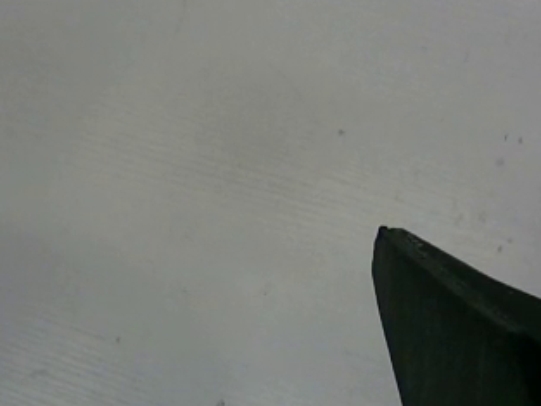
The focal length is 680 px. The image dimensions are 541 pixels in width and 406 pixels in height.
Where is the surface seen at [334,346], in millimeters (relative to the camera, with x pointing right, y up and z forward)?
(32, -73, 354)

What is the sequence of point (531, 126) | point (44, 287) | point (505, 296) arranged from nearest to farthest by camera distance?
point (505, 296)
point (44, 287)
point (531, 126)

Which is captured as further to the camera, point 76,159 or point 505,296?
point 76,159

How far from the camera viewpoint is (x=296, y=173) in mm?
357

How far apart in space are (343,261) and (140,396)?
0.124m

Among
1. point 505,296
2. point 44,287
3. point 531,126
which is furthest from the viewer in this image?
point 531,126

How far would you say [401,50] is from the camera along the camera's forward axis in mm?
366

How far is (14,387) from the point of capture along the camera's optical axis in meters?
0.339

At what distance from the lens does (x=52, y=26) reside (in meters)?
0.350

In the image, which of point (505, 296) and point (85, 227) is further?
point (85, 227)

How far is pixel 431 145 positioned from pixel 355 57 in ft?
0.201

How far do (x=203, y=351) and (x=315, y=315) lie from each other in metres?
0.060

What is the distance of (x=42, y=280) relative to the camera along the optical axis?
0.343 meters

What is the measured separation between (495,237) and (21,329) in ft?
0.818

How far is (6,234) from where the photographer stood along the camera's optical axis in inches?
13.47

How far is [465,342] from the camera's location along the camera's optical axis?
10.4 centimetres

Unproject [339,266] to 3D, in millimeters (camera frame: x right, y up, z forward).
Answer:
(35, -33, 356)

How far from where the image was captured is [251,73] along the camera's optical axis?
358mm

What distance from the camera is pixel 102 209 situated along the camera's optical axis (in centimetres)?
34.7

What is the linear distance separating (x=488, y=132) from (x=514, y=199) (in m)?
0.037

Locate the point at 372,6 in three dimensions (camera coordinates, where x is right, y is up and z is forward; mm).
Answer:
(54, 106, 366)

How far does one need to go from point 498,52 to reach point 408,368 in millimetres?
281
